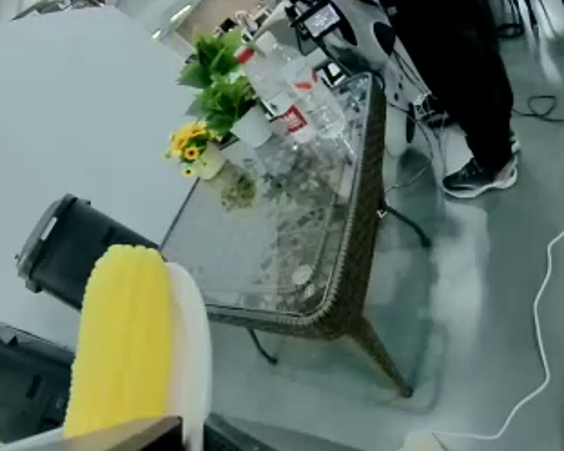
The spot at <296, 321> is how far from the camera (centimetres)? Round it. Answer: About 34 cm.
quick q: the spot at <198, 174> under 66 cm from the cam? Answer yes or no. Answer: No.
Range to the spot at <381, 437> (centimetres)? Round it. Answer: About 68 cm.
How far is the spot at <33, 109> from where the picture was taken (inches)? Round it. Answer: About 64 in.
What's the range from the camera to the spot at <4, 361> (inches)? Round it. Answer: About 29 in.
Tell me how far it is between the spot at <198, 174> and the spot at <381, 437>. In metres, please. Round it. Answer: About 1.01 m.
